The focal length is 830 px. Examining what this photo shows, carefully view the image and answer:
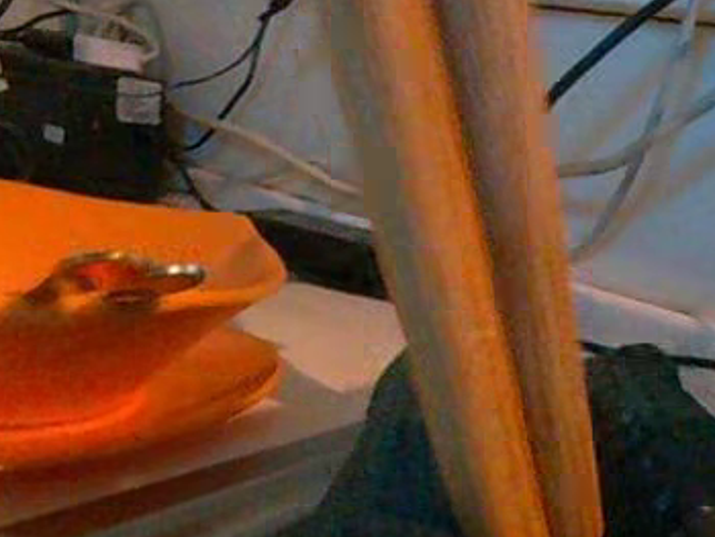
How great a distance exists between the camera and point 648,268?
1.541 ft

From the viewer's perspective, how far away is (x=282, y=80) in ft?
2.175

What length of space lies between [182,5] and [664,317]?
49.1 cm

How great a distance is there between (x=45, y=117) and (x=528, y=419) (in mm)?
669

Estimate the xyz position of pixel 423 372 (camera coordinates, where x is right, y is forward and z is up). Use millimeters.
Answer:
(5, 59, -8)

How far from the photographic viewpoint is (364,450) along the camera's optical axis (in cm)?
7.1

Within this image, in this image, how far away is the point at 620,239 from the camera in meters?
0.482

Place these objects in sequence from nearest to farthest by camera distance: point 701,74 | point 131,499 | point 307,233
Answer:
point 131,499 < point 701,74 < point 307,233

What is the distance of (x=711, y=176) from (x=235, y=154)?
0.411m

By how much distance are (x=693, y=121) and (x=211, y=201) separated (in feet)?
1.326

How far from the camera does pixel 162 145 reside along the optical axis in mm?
729

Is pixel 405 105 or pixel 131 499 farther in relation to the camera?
pixel 131 499

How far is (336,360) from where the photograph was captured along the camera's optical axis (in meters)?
0.406

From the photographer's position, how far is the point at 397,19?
5.8 centimetres

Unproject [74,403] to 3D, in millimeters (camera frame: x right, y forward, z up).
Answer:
(-90, 272, -44)

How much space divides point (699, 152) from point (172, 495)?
1.101 ft

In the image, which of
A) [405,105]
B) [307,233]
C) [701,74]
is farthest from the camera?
[307,233]

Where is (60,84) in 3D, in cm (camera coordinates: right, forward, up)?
(-22.3, 66.3, 13.8)

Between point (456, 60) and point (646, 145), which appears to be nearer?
point (456, 60)

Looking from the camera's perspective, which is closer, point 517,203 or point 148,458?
point 517,203

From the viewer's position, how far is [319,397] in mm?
356

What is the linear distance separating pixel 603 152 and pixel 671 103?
0.167 ft

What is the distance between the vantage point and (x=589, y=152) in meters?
0.486
